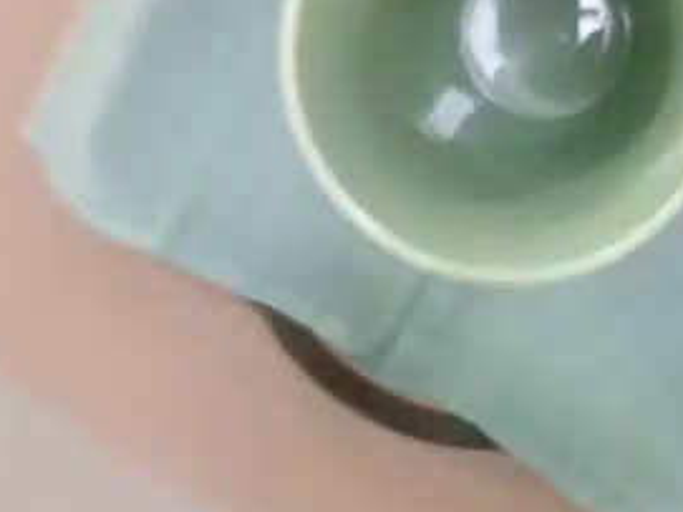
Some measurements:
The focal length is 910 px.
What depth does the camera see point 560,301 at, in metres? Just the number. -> 0.341
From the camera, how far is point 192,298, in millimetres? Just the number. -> 383
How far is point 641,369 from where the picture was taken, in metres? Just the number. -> 0.339
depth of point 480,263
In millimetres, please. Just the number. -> 180
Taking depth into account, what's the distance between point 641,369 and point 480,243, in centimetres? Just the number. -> 17.4
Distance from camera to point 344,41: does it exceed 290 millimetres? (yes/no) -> no
